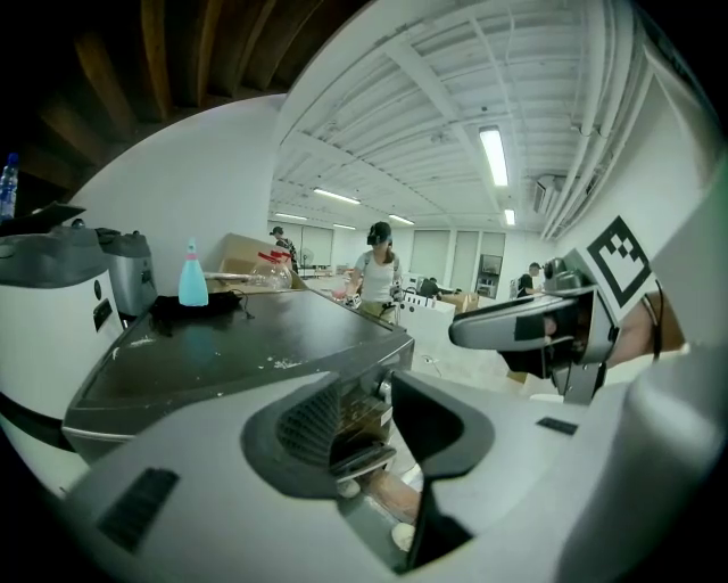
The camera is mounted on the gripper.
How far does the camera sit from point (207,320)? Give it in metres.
Its depth is about 0.31 metres.
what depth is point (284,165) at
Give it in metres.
It's 2.56 metres away.
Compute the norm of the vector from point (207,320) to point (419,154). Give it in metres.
About 2.89 metres, straight-line.
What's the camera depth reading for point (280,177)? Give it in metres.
Close to 3.01 metres.
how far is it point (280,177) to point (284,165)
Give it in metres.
That's roughly 0.56 metres.
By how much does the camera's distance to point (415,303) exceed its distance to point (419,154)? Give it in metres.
Around 0.91 metres, I think.
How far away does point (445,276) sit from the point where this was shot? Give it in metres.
4.97 metres, roughly.
